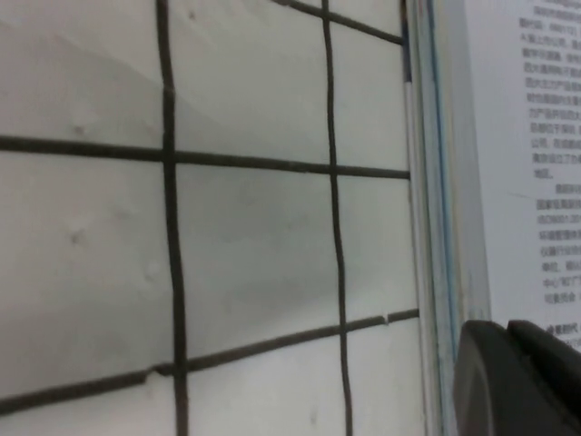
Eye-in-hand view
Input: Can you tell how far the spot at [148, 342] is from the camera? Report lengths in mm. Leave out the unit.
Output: 251
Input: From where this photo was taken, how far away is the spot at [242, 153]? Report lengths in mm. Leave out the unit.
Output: 291
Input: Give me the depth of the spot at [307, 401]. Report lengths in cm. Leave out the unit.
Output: 30.5
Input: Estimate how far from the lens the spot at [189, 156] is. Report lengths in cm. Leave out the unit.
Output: 27.0
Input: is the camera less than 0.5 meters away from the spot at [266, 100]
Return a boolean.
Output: True
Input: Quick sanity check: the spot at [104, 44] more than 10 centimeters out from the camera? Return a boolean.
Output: True
